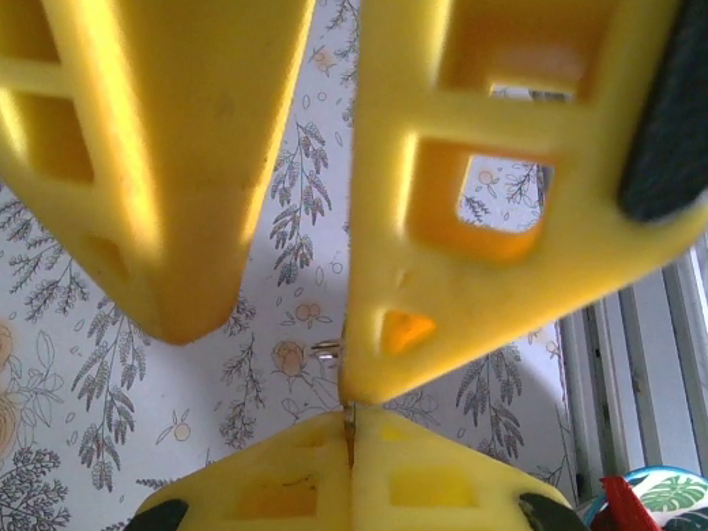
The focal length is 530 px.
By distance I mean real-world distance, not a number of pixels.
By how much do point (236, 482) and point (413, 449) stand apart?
2.5cm

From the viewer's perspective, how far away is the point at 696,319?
0.31m

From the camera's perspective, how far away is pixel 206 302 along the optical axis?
0.07 m

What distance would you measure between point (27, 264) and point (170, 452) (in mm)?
134

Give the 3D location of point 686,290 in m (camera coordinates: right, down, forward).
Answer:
(0.196, 0.015, 0.315)

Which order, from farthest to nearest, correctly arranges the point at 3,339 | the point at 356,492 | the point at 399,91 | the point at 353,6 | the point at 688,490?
the point at 353,6 → the point at 3,339 → the point at 688,490 → the point at 356,492 → the point at 399,91

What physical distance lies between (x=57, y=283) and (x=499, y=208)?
26.0cm

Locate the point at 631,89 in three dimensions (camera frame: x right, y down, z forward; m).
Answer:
(0.018, -0.012, 0.034)

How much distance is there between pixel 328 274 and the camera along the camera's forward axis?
0.30 metres

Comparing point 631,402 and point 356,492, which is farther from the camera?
point 631,402

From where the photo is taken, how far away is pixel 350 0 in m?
0.37

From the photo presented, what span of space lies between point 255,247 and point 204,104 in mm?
248

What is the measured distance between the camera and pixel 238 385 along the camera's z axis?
0.28m

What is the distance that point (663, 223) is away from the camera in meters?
0.04

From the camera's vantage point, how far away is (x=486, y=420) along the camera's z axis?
0.29 m

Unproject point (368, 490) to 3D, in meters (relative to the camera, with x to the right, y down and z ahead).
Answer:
(0.002, 0.028, 0.067)

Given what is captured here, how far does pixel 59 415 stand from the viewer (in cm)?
27.0

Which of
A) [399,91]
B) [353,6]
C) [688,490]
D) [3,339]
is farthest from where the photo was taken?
[353,6]

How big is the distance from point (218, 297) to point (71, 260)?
26.2 cm

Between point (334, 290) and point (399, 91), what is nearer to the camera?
point (399, 91)

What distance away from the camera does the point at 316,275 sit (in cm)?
30.3

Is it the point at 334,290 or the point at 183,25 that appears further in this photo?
the point at 334,290

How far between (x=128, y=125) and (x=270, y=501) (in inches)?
2.09
